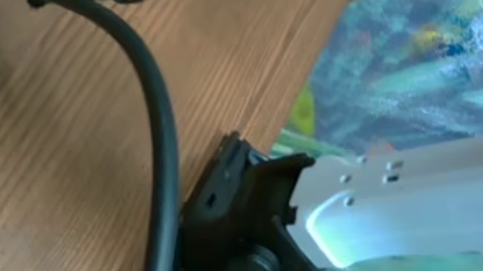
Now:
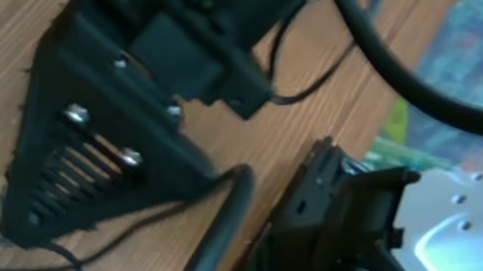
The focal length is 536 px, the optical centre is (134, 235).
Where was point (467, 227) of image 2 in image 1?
[351, 203]
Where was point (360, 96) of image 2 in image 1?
[264, 91]
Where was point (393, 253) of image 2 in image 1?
[287, 230]
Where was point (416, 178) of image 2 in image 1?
[311, 162]
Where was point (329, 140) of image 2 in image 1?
[236, 135]
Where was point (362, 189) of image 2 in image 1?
[264, 176]
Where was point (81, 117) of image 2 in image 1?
moved
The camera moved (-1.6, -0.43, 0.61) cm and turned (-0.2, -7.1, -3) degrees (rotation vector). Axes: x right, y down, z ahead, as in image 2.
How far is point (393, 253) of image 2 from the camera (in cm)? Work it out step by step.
Match in image 1: (287, 230)
Lens distortion: small
With the camera's turn undone = (287, 230) rotated by (0.2, 7.1, 3) degrees = (362, 238)
Parallax in x = 362 − 393 = -31 px
Pixels from centre = 362 − 134 = 228 px
Depth = (focal length × move right − pixels from centre × move ahead) ÷ parallax = (536 × (-1.6) − 228 × 0.61) ÷ (-31) = (-857.6 − 139.08) ÷ (-31) = -996.68 ÷ (-31) = 32.2 cm
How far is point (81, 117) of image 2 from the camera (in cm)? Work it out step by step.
Match in image 1: it moved, so can't triangulate
Estimated depth ≈ 16.6 cm
